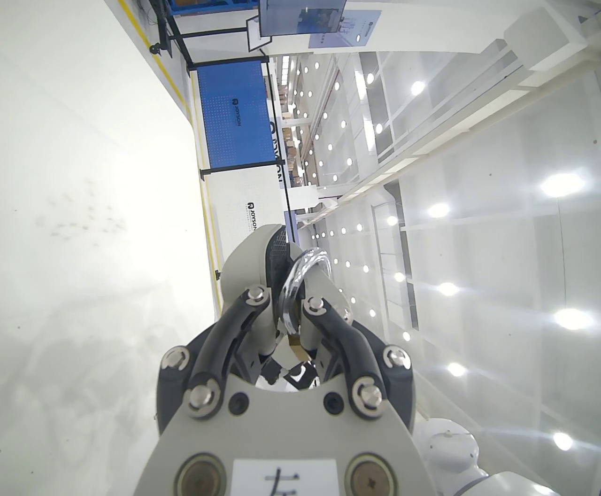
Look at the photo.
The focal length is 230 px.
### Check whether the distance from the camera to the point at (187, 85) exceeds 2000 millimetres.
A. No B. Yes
B

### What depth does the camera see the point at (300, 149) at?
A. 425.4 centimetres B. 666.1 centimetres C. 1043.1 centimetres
C

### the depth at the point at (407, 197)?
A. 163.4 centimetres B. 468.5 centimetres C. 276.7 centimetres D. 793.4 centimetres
D

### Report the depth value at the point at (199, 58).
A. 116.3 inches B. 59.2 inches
A

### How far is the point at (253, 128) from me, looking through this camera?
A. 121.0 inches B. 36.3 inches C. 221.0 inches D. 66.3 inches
A

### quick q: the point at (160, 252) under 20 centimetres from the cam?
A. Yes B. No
B

